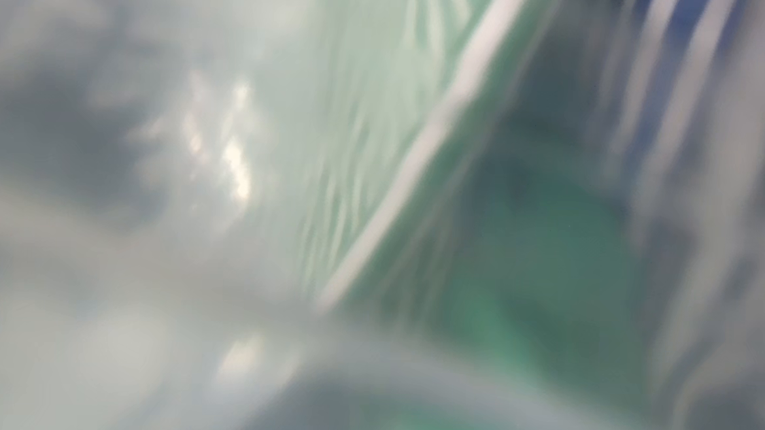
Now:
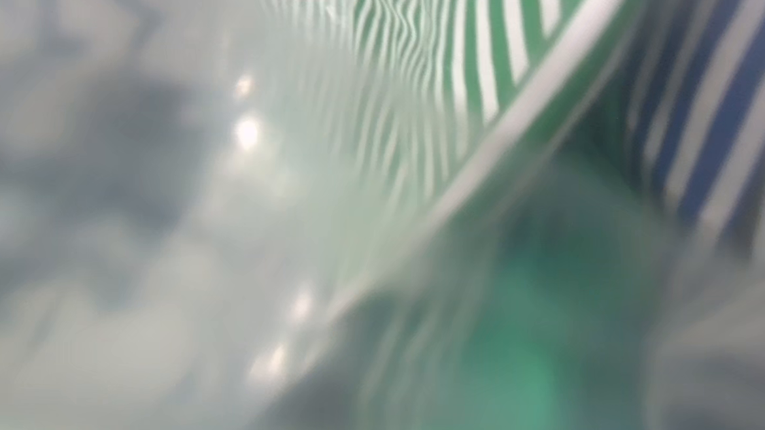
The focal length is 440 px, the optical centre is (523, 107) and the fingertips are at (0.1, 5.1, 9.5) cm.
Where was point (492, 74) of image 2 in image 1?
[440, 36]
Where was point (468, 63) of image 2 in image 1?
[421, 28]
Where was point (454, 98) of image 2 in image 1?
[411, 64]
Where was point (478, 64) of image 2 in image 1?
[428, 27]
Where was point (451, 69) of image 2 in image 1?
[407, 36]
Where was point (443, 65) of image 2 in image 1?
[400, 32]
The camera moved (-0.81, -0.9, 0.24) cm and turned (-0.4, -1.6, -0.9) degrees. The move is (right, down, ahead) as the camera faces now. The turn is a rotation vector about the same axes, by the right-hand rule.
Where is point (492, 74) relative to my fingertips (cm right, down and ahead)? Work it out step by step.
Match in image 1: (440, 36)
Lens distortion: small
Without the rotation = (440, 36) rotated by (0.4, 1.6, 0.9) degrees = (454, 32)
Shift in y = 32 - 74 = -42 px
Pixels from centre = 32 - 107 = -75 px
Depth = (focal length * move down - pixels from centre * move ahead) / shift = (440 * (-0.9) - (-75) * 0.24) / (-42) = (-396 - (-18)) / (-42) = -378 / (-42) = 9.0 cm
Right of the camera = (x - centre x) * depth / focal length = (492 - 523) * 9.0 / 440 = -0.6 cm
Down from the camera = (y - centre y) * depth / focal length = (74 - 107) * 9.0 / 440 = -0.7 cm
From the fingertips = (right, down, depth) - fingertips = (-0.6, -0.7, 9.0) - (0.1, 5.1, 9.5) = (-0.7, -5.8, -0.5) cm
Is that point where the fingertips would close? no
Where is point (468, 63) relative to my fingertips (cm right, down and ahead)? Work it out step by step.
Match in image 1: (421, 28)
Lens distortion: small
Without the rotation = (421, 28) rotated by (0.4, 1.6, 0.9) degrees = (435, 24)
Shift in y = 24 - 63 = -39 px
Pixels from centre = 24 - 107 = -83 px
Depth = (focal length * move down - pixels from centre * move ahead) / shift = (440 * (-0.9) - (-83) * 0.24) / (-39) = (-396 - (-19.92)) / (-39) = -376.08 / (-39) = 9.6 cm
Right of the camera = (x - centre x) * depth / focal length = (468 - 523) * 9.6 / 440 = -1.2 cm
Down from the camera = (y - centre y) * depth / focal length = (63 - 107) * 9.6 / 440 = -1.0 cm
From the fingertips = (right, down, depth) - fingertips = (-1.2, -1.0, 9.6) - (0.1, 5.1, 9.5) = (-1.3, -6.1, 0.1) cm
Is that point where the fingertips would close? no
